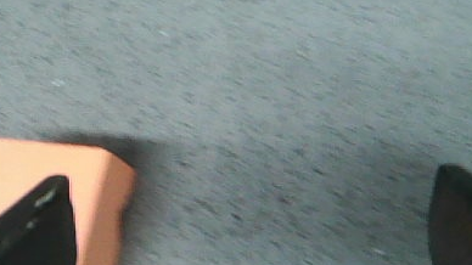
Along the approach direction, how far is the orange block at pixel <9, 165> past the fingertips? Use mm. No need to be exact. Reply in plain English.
Depth-wise, along the approach, the orange block at pixel <9, 165> lies in front of the fingers by 137 mm.
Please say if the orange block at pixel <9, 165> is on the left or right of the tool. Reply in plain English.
To line up with the orange block at pixel <9, 165>, the gripper must shift left.
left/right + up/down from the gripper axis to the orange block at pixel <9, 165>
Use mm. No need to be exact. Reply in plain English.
Aligning the claw with the orange block at pixel <9, 165> in gripper coordinates takes 112 mm to the left and 72 mm down.
